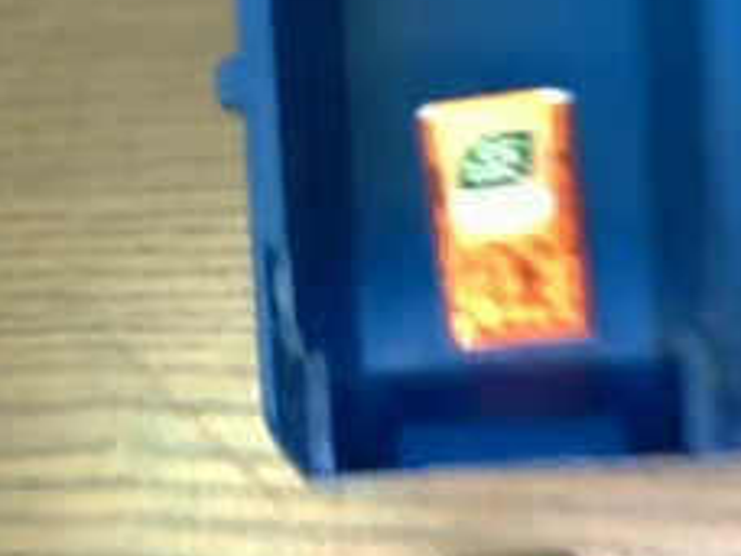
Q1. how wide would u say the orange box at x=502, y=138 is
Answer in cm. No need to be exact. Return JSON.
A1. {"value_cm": 4}

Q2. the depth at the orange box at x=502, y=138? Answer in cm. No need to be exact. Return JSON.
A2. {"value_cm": 26}

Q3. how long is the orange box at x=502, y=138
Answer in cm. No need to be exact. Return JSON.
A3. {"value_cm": 6}

